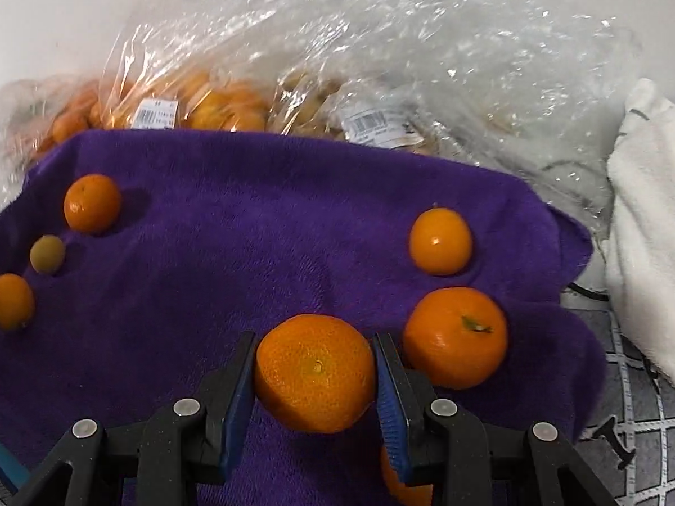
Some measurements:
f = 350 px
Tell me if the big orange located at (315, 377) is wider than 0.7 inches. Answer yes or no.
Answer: Yes.
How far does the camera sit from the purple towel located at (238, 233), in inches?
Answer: Roughly 7.5 inches from the viewpoint.
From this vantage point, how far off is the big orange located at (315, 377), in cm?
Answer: Roughly 9.5 centimetres.
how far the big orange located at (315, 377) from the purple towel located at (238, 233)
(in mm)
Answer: They're about 115 millimetres apart.
